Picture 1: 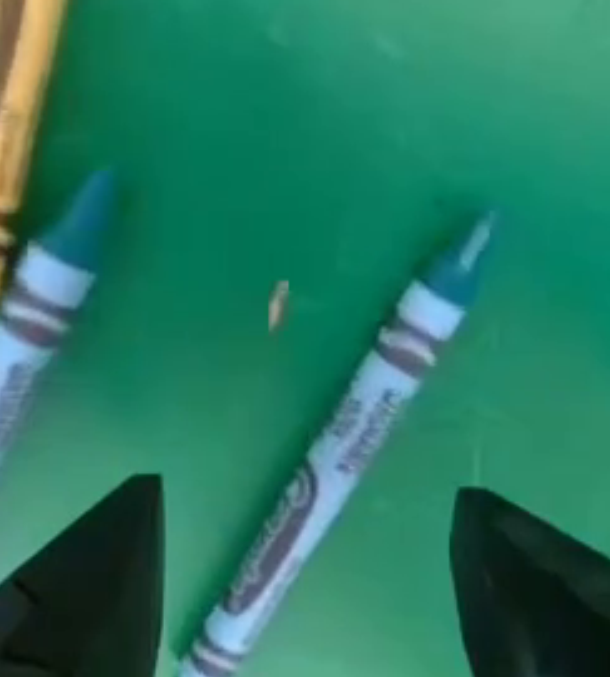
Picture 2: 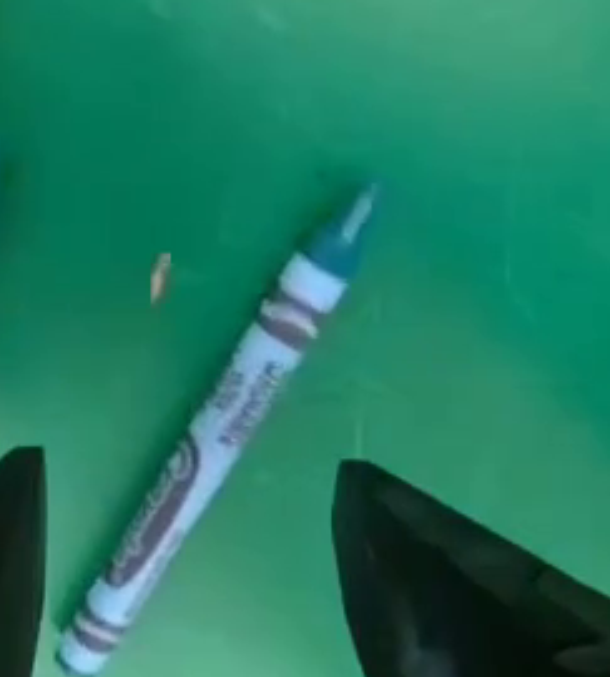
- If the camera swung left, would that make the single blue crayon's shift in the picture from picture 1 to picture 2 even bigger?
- No
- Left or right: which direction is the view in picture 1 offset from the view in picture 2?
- Left
